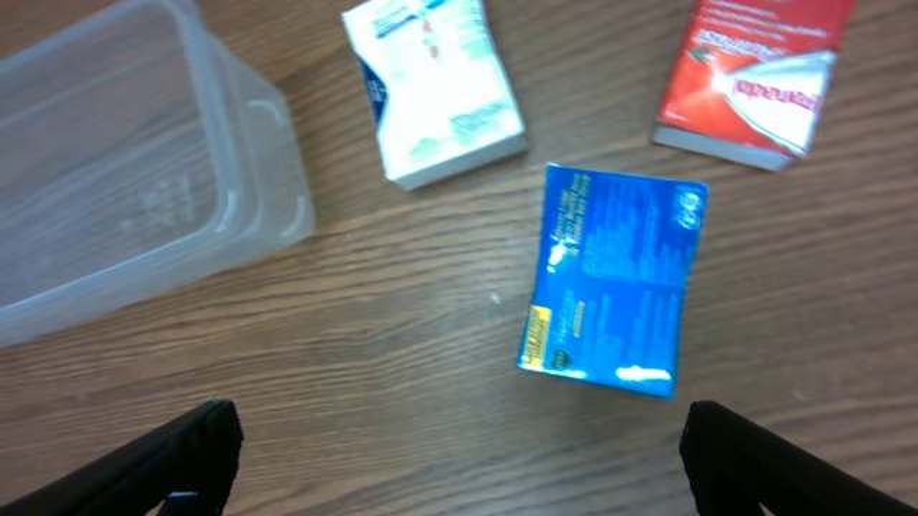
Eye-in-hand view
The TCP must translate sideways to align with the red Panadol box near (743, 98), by 5.7 inches right.
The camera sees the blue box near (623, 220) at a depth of 9.4 inches.
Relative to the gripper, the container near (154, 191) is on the left.
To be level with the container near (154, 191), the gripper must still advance 10.1 inches.
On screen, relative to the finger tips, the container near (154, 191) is higher.
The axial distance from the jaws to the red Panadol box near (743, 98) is 6.8 inches.
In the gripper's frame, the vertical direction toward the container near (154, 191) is down.
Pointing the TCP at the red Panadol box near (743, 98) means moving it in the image up.
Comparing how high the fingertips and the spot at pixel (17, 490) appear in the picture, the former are higher.
